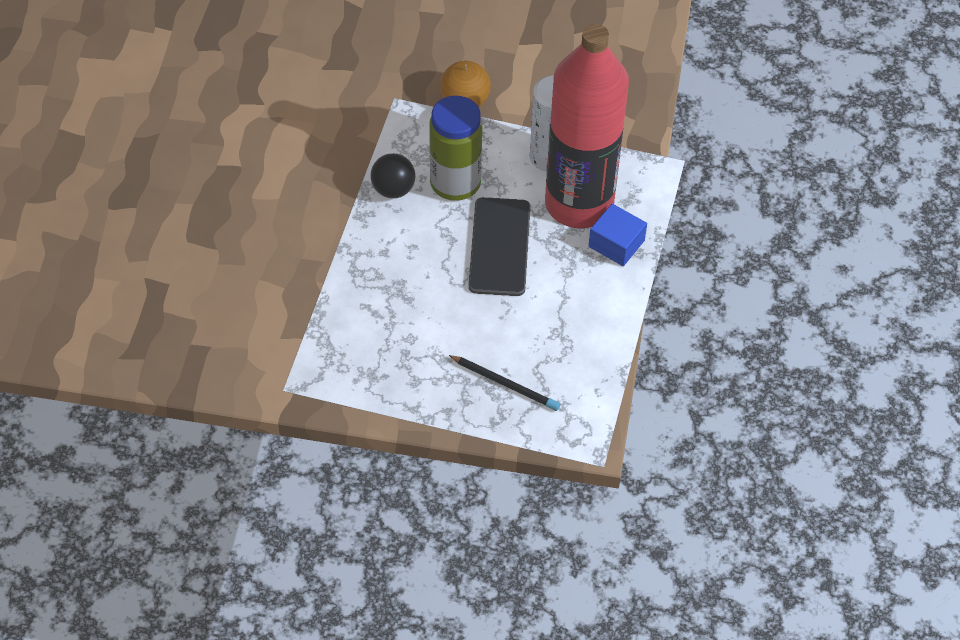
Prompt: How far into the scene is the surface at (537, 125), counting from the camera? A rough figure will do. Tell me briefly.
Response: The depth of the surface at (537, 125) is 2.4 meters.

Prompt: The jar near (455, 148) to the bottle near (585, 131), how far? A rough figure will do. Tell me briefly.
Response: The straight-line distance between the jar near (455, 148) and the bottle near (585, 131) is 0.2 meters.

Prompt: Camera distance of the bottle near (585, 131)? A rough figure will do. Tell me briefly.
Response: The distance between the lens and the bottle near (585, 131) is 2.2 meters.

